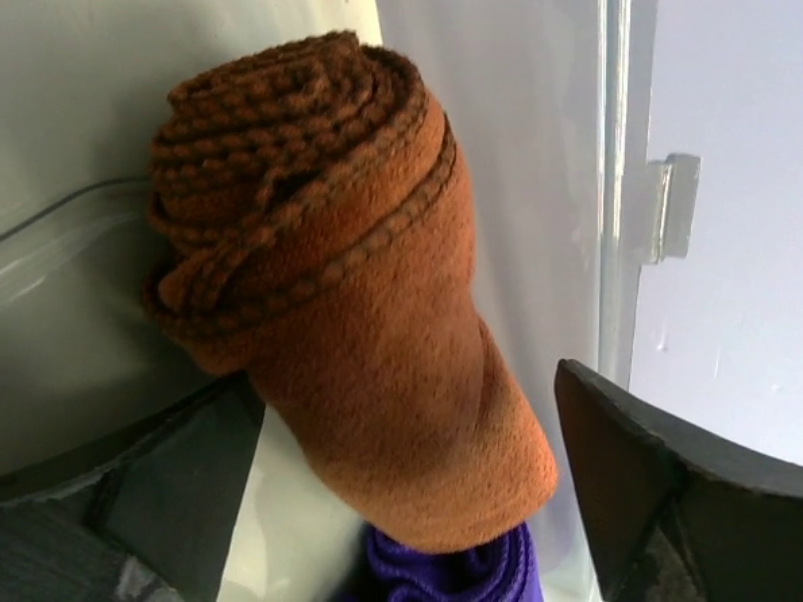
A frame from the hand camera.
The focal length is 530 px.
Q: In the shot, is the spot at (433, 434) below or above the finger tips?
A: below
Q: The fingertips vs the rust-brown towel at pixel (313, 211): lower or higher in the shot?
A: lower
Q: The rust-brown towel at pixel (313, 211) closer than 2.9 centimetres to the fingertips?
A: no
